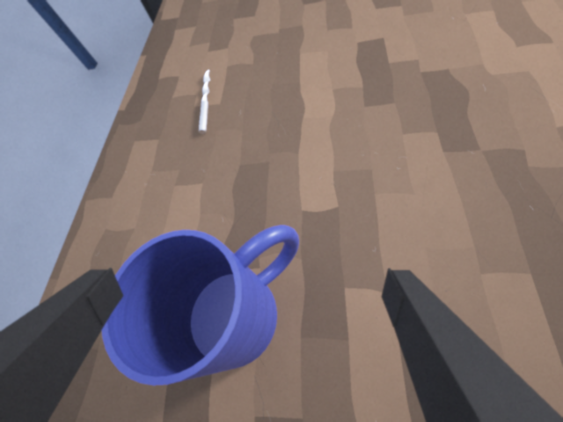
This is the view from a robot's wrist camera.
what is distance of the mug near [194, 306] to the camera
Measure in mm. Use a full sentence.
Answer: The estimated depth of the mug near [194, 306] from the camera is 208 mm.
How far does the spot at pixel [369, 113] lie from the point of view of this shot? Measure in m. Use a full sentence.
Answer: Measured from the camera, the spot at pixel [369, 113] is 0.268 m away.
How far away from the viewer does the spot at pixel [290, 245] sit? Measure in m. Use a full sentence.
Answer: From where the picture was taken, the spot at pixel [290, 245] is about 0.169 m away.
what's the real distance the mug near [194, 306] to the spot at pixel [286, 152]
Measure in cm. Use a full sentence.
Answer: The actual distance between the mug near [194, 306] and the spot at pixel [286, 152] is close to 15.9 cm.
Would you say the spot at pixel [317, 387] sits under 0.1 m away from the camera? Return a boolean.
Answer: False
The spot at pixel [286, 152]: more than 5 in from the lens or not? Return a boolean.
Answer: True
